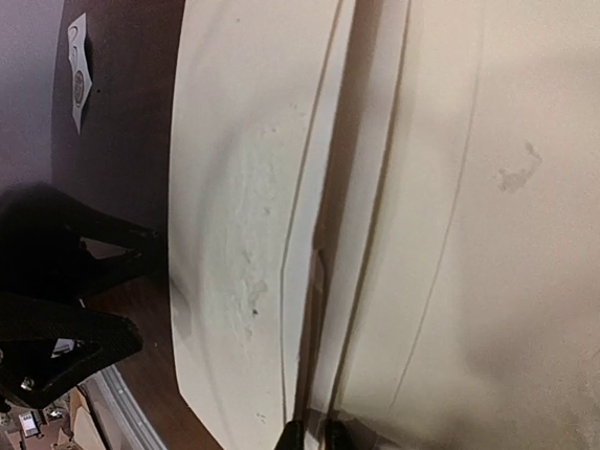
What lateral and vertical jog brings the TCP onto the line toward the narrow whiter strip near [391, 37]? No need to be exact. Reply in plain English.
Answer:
Roughly 16 millimetres right and 102 millimetres up.
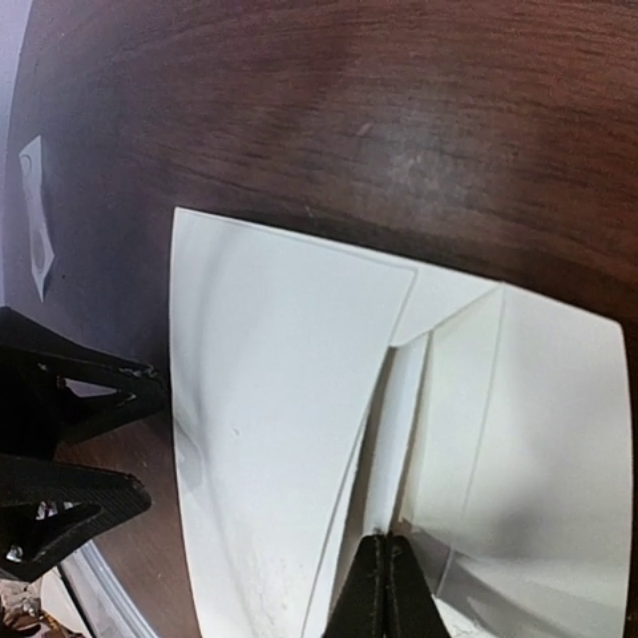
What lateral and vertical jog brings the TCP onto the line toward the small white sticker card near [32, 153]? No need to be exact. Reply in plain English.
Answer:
Roughly 283 millimetres left and 98 millimetres up.
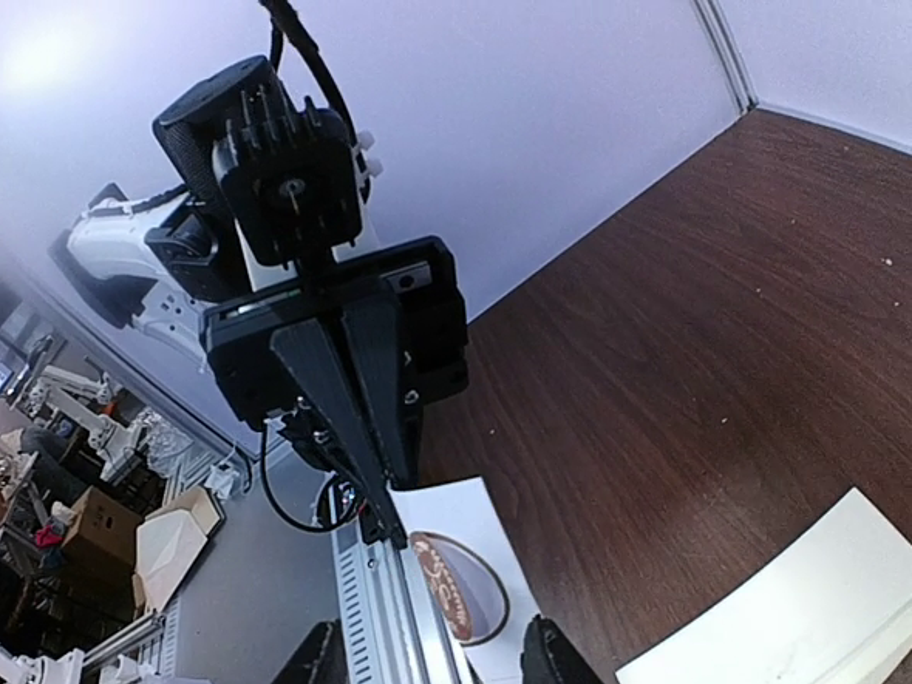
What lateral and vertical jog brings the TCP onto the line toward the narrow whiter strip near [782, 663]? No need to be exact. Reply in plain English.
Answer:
Roughly 229 millimetres right and 186 millimetres down.
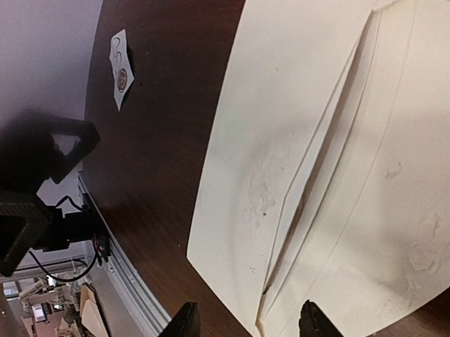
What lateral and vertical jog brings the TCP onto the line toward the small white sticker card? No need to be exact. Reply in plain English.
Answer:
Roughly 174 millimetres left and 107 millimetres up.
